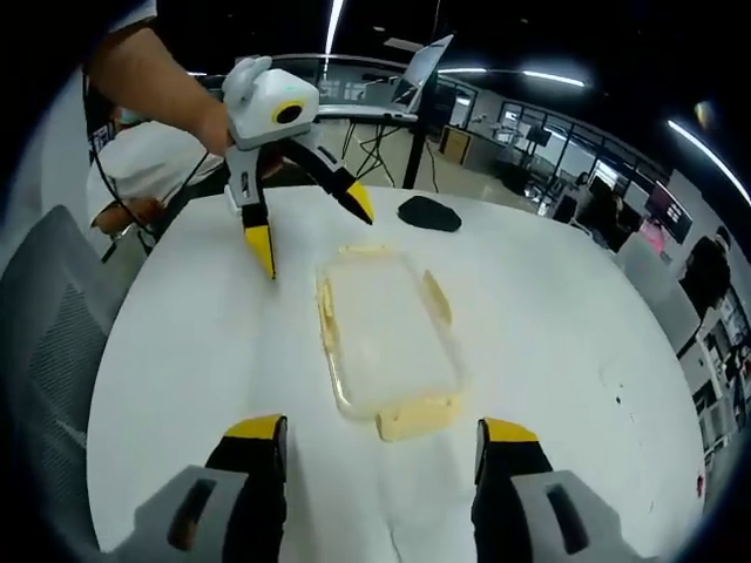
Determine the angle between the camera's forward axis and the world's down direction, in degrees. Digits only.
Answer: 48
